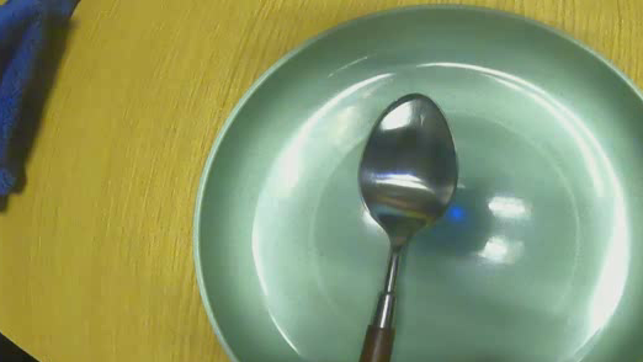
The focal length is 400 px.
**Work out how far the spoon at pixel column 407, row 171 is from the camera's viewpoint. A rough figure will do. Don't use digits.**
Sixteen centimetres

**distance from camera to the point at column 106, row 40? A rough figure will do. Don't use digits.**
Twenty-three centimetres

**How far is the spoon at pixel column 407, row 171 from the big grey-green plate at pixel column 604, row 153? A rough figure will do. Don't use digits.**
Nine centimetres

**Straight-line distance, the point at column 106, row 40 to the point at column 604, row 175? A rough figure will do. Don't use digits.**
Thirty centimetres

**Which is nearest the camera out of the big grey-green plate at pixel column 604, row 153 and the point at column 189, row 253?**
The big grey-green plate at pixel column 604, row 153

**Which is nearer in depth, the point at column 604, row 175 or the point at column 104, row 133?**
The point at column 604, row 175

